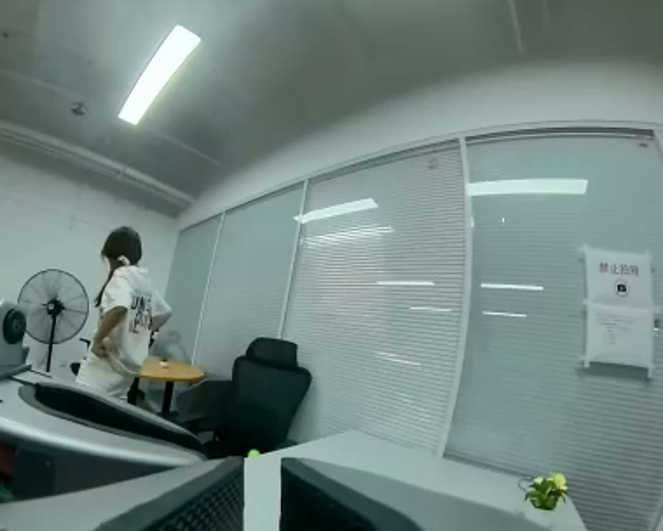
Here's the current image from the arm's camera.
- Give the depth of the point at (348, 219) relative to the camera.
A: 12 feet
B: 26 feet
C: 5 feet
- C: 5 feet
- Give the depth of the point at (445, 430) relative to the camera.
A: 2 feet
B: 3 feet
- B: 3 feet
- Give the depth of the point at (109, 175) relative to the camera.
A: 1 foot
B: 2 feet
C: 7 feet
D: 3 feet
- C: 7 feet
